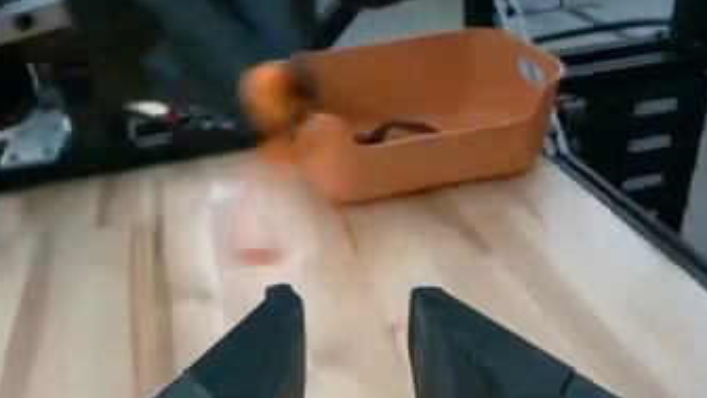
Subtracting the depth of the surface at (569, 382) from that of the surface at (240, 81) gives 8.7 centimeters.
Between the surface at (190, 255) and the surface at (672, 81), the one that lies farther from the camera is the surface at (672, 81).
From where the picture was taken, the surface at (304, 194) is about 53.2 centimeters away.
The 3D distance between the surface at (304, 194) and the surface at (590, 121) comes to 31.8 centimeters.
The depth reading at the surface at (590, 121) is 68.5 centimeters.
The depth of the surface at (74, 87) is 56.1 centimeters.
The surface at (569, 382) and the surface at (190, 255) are 41.4 centimeters apart.
